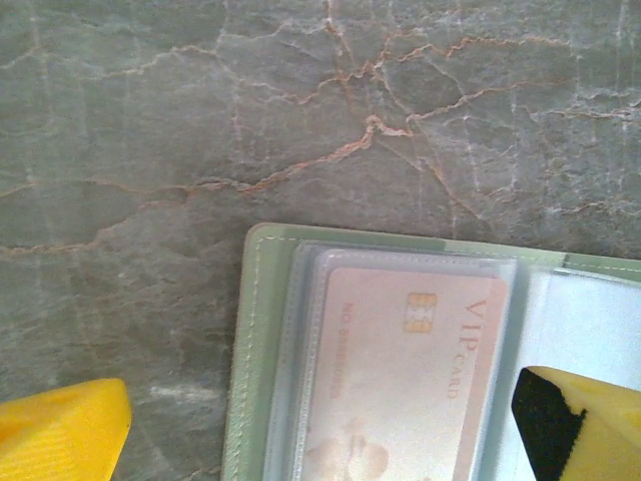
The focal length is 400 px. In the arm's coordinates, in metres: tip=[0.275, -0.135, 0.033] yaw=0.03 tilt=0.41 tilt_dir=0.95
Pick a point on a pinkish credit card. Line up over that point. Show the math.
Pinkish credit card: pixel (401, 381)
Spot straight below the gripper: (301, 349)
Offset right in the image ≈ 0.030 m
Offset up in the image ≈ -0.012 m
Image right, in the arm's axes = (cos(yaw), sin(yaw)) = (cos(0.03), sin(0.03)) = (1.000, 0.030)
Image up, in the arm's axes = (-sin(yaw), cos(yaw)) = (-0.030, 1.000)
Move = offset right · image right + offset up · image up = 0.030 · (1.000, 0.030) + (-0.012) · (-0.030, 1.000) = (0.030, -0.011) m
Goal = tip + move = (0.275, -0.135) + (0.030, -0.011) = (0.305, -0.146) m
Length of the move = √(0.030² + (-0.011)²) = 0.032 m
Lined up before moving (within 0.02 m)? 0.032 ≥ 0.02, so no
